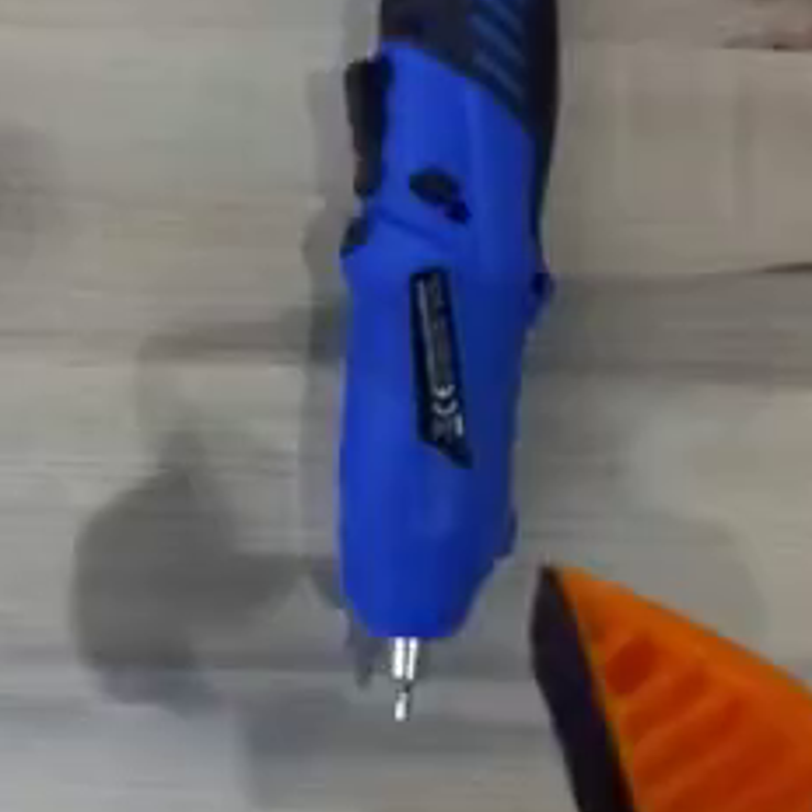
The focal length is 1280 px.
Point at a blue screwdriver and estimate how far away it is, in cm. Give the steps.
Pixel: (460, 82)
Endpoints: (349, 326), (531, 330)
Apparent span = √((531 − 349)² + (330 − 326)²) = 182 px
Physical span ≈ 4.7 cm
Distance from the camera = focal length × physical span / apparent span = 1280 × 4.7 / 182 = 33.1 cm
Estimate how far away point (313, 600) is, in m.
0.374
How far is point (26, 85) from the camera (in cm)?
35.9
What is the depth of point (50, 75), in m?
0.358
